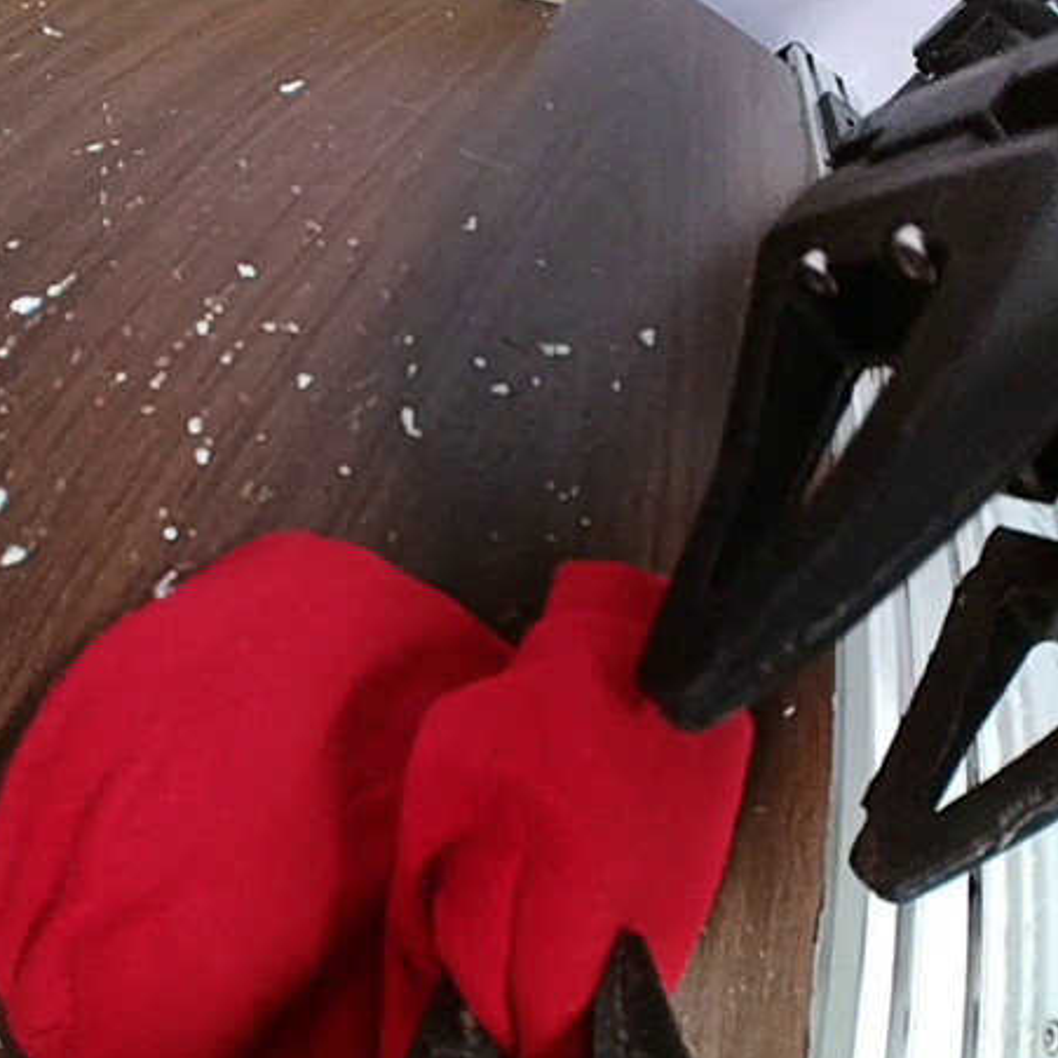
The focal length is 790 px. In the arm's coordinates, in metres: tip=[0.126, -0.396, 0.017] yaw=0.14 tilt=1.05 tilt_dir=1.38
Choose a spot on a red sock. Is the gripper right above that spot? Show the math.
Red sock: at (200, 829)
Spot straight below the gripper: (544, 966)
Error right in the picture ≈ -0.044 m
Error up in the picture ≈ 0.014 m
Picture right, in the arm's axes = (cos(yaw), sin(yaw)) = (cos(0.14), sin(0.14)) = (0.990, 0.140)
Picture up, in the arm's axes = (-sin(yaw), cos(yaw)) = (-0.140, 0.990)
Move = error right · picture right + error up · picture up = -0.044 · (0.990, 0.140) + 0.014 · (-0.140, 0.990) = (-0.046, 0.008) m
New position = tip + move = (0.126, -0.396) + (-0.046, 0.008) = (0.080, -0.388) m
Length of the move = √((-0.046)² + 0.008²) = 0.047 m
Lined up (within 0.02 m)? 0.047 ≥ 0.02, so no
